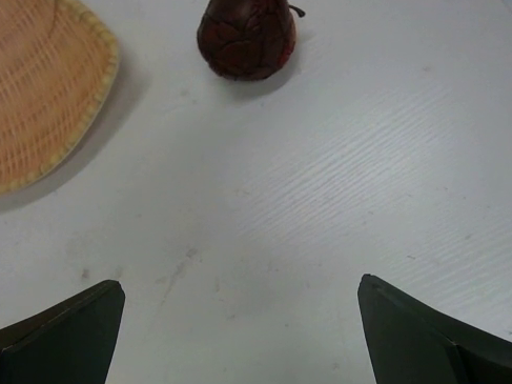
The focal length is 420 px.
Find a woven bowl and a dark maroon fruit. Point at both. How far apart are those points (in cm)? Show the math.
Woven bowl: pixel (16, 61), depth ≈ 37.2 cm
Dark maroon fruit: pixel (247, 25), depth ≈ 26.8 cm
Offset in the image plane ≈ 21.3 cm
Depth offset = 37.2 - 26.8 = 10.4 cm
Straight-line distance = √(offset in the image plane² + depth offset²) = √(21.3² + 10.4²) = 23.7 cm
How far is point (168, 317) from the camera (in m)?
0.324
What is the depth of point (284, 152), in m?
0.312
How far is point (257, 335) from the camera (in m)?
0.305
